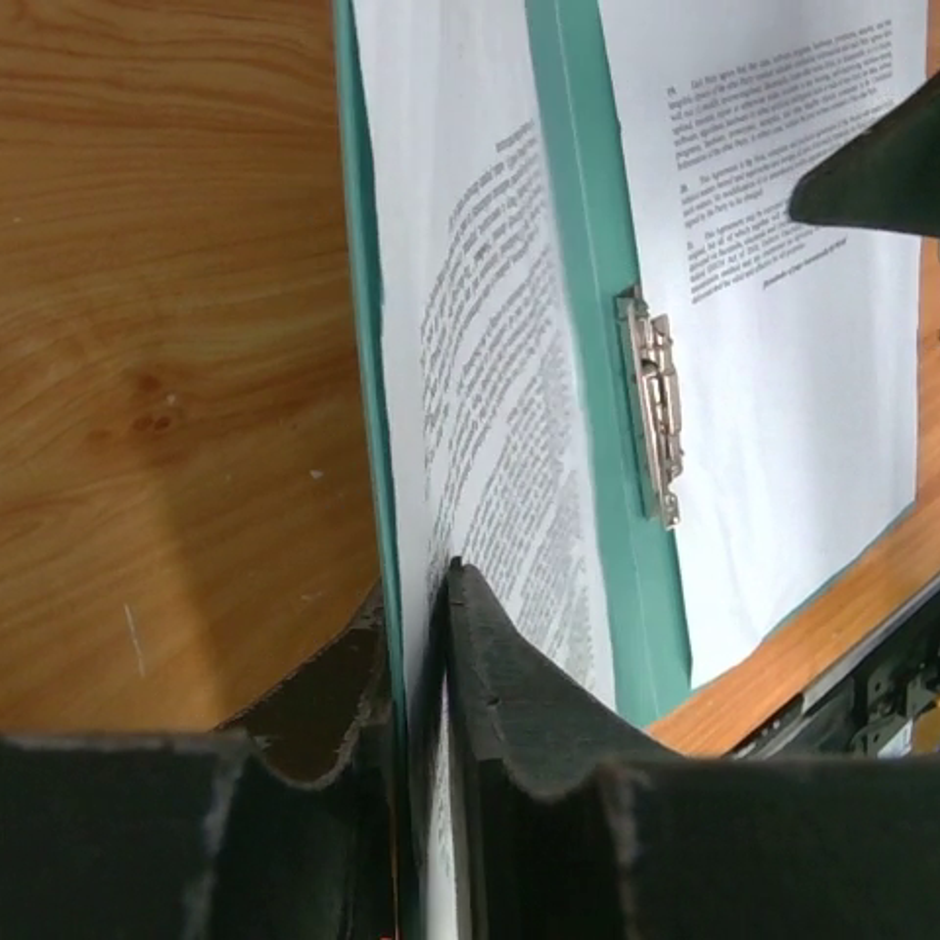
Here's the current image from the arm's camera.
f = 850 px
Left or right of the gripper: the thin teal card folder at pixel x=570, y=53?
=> Right.
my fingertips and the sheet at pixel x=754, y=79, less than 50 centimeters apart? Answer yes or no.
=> Yes.
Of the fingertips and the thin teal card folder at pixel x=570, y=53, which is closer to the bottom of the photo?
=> The fingertips.
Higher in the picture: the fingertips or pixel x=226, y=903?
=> The fingertips.
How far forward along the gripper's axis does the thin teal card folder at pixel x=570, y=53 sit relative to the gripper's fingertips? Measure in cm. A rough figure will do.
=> 20 centimeters.
